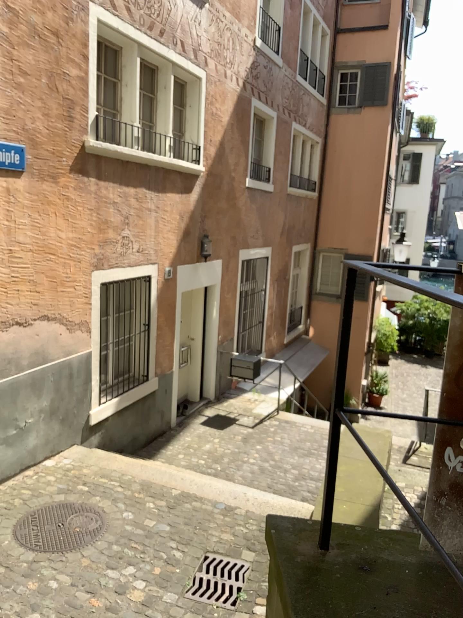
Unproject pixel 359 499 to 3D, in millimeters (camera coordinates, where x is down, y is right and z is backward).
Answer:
(1511, 997, -4051)

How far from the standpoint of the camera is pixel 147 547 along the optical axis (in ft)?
13.0

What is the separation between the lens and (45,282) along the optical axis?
4.90 m

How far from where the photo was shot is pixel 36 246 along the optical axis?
4.74m

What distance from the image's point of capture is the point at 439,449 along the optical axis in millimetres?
1590

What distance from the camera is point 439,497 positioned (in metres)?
1.62

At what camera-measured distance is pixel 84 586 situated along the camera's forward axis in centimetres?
343

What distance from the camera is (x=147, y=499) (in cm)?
464

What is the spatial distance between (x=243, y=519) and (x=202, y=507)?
39 centimetres

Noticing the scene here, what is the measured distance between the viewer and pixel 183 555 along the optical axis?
3.87m

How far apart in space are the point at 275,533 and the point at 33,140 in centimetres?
407

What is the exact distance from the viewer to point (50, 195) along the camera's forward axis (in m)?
4.82

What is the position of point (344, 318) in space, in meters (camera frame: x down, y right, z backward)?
(0.03, 0.33, -1.52)

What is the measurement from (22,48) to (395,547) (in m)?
4.50

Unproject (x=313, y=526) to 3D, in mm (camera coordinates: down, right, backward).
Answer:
(726, 269, -1709)
